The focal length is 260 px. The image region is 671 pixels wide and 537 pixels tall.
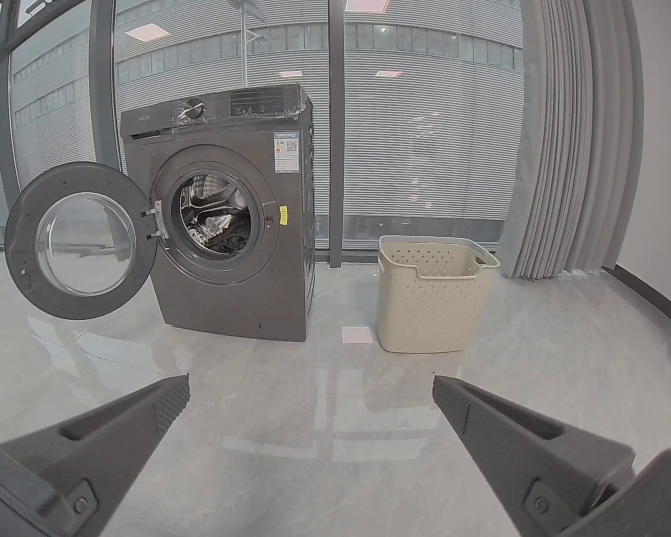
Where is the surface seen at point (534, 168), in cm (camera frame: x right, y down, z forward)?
(102.7, -48.1, 110.3)

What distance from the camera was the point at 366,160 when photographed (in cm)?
133.0

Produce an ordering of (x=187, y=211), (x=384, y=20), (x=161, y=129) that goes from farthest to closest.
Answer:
(x=384, y=20), (x=187, y=211), (x=161, y=129)

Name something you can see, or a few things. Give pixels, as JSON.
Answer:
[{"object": "pleated curtain", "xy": [565, 115]}]

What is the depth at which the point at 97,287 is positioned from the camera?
0.57m

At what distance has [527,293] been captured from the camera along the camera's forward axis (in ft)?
4.10

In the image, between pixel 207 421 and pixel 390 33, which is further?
pixel 390 33

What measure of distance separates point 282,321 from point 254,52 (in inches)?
54.02

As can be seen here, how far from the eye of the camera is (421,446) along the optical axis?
586 mm

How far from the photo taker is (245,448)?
0.56 meters

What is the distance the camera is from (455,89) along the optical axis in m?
1.14

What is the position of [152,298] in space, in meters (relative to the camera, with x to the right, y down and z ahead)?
(-0.888, 0.164, 1.091)

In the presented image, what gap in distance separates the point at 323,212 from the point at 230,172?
0.82 meters

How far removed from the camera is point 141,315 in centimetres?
96.9

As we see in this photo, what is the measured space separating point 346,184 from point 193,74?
109.9 cm

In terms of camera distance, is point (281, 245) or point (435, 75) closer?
point (281, 245)

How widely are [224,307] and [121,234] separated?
1.367ft

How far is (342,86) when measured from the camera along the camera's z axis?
3.509 ft
